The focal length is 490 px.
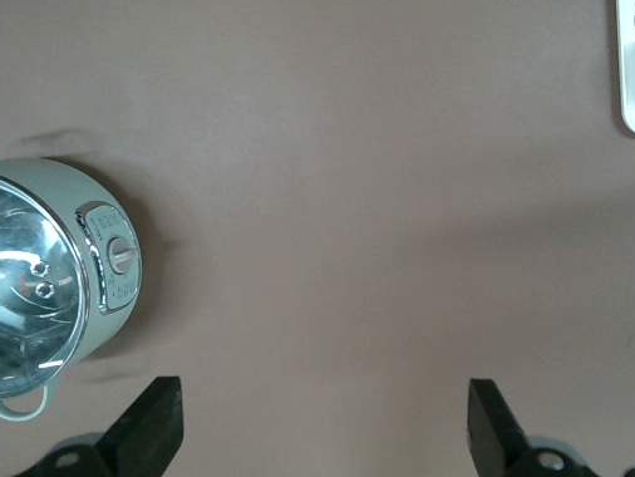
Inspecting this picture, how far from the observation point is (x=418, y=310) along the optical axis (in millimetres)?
609

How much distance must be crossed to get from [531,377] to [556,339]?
0.194ft

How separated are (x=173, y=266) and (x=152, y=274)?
3.0cm

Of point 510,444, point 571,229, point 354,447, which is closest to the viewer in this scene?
point 510,444

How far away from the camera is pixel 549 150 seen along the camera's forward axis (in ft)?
1.820

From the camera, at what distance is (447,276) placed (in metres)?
0.597

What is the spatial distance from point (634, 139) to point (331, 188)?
36.5 cm

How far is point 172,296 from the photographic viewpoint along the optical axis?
2.095 feet

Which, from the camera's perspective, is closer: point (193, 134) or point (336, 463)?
point (193, 134)

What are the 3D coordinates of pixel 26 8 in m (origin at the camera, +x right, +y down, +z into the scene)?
(-0.340, -0.271, 0.585)

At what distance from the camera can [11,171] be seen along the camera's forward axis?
51.5cm

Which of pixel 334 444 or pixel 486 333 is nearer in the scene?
pixel 486 333

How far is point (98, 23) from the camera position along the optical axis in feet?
1.901

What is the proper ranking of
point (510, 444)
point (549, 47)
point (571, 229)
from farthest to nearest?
1. point (571, 229)
2. point (549, 47)
3. point (510, 444)

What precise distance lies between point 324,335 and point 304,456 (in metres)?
0.174

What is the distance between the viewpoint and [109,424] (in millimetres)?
685

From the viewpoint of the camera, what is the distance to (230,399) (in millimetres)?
659

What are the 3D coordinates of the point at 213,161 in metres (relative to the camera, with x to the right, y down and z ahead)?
(-0.125, -0.094, 0.599)

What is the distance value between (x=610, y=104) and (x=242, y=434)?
62.3 centimetres

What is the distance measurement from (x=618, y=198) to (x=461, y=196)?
0.624ft

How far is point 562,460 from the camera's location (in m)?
0.110

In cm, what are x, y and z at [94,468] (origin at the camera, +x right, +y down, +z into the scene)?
(-4.9, 5.1, 11.2)
